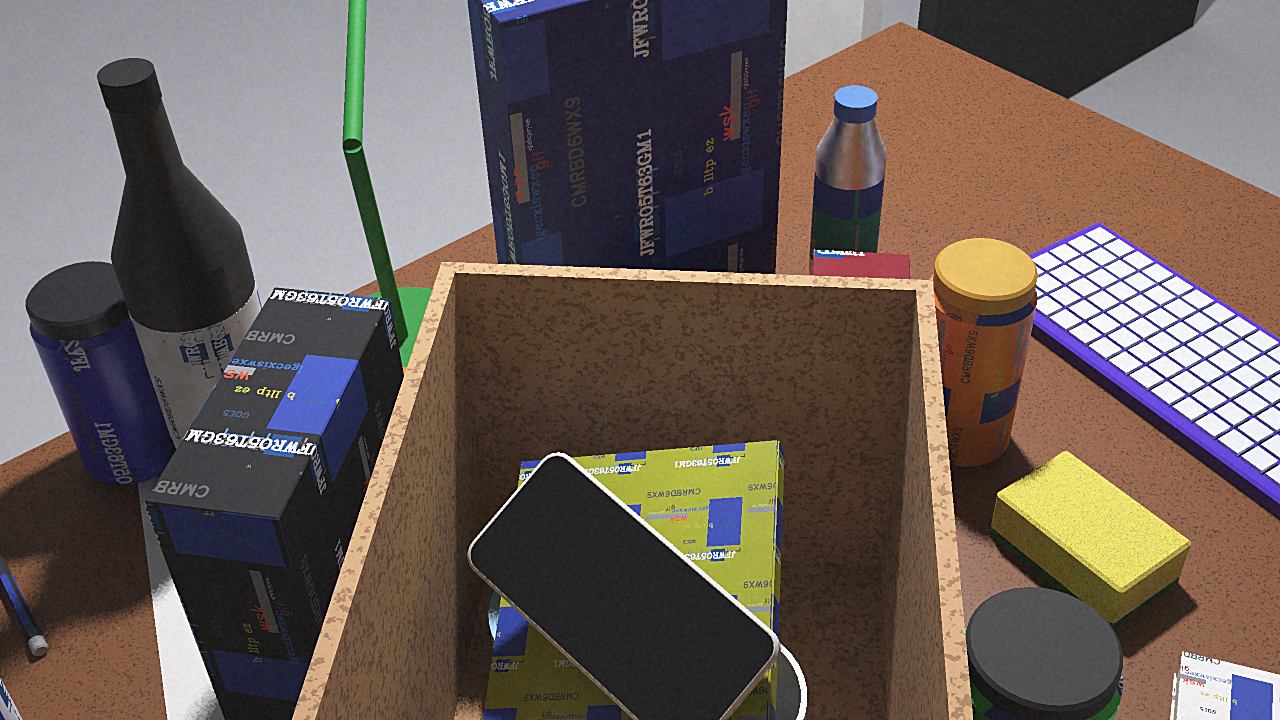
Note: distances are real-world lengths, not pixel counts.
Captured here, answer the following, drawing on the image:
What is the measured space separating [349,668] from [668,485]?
0.655 feet

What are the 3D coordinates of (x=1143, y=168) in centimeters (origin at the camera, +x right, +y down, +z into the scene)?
(42.3, -16.1, 120.4)

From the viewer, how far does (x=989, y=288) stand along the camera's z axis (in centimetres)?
85.7

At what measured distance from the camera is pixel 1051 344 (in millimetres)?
1030

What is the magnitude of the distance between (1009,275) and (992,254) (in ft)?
0.073

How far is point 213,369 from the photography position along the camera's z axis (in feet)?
2.830

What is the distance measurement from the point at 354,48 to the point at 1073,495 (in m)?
0.529

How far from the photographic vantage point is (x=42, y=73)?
273.6 cm

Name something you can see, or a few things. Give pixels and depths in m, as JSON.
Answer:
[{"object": "bottle", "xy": [849, 177], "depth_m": 1.025}, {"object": "box", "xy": [276, 490], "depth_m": 0.656}]

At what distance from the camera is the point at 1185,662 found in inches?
31.52

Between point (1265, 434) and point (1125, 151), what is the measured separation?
1.193ft

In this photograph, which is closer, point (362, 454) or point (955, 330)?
point (362, 454)

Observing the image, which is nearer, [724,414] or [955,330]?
[724,414]

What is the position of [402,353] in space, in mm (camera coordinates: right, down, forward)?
(-170, -5, 1022)

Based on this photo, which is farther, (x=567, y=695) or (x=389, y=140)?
(x=389, y=140)

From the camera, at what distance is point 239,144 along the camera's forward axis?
2528 mm

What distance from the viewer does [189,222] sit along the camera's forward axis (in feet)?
2.664

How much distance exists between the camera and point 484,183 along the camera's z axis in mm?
2415
